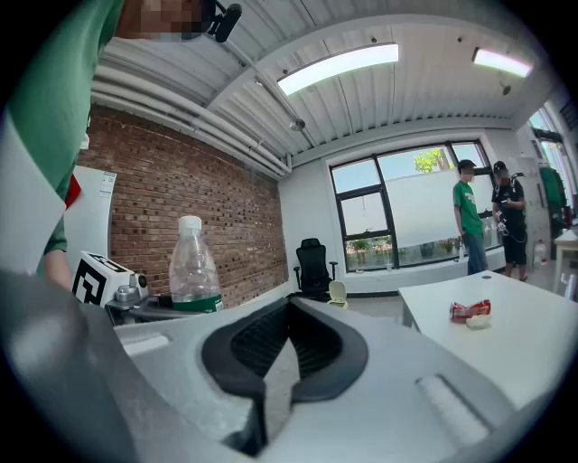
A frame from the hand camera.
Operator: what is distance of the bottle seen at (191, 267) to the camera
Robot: 0.13 m
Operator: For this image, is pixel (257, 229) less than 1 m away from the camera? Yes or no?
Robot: No
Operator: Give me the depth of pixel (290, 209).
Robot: 2.78 m
